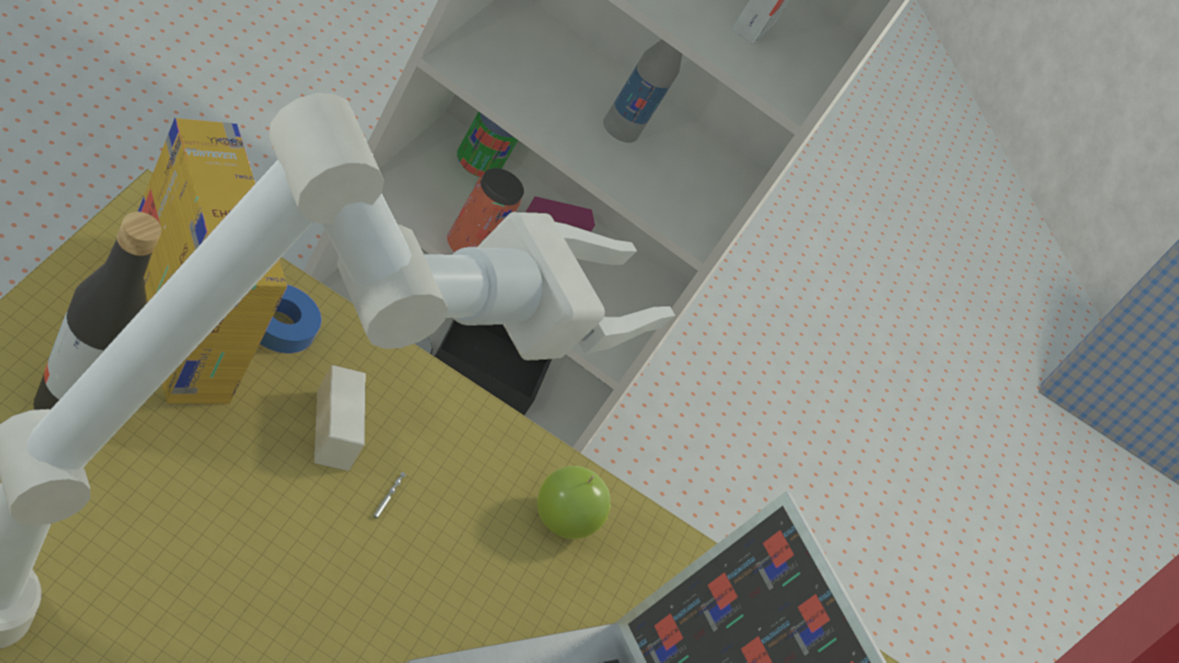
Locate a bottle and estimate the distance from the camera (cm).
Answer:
(100,308), 142.0 cm

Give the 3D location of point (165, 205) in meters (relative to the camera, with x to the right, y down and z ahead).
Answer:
(-0.377, -0.112, 1.604)

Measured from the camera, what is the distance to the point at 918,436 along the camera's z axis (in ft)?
11.647

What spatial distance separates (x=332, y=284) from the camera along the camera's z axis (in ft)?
10.117

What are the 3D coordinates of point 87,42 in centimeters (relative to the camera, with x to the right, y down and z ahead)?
(-90.0, -51.7, 323.4)

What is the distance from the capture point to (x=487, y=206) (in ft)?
9.048

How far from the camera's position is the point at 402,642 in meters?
1.531

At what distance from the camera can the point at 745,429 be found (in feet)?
10.941

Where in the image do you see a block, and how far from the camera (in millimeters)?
(340,418), 1609 millimeters

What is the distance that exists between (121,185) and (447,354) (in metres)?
0.619

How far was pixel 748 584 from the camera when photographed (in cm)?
156.2

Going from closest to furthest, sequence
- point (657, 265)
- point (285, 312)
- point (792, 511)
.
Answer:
point (792, 511) → point (285, 312) → point (657, 265)

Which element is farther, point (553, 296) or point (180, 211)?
point (180, 211)

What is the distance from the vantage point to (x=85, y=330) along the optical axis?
4.698 feet

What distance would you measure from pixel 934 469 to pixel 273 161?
1.388 m

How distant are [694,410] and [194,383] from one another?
181.5cm

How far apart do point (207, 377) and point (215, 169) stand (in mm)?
181

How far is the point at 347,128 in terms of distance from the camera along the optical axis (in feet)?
3.619

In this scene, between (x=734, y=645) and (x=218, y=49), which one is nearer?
(x=734, y=645)
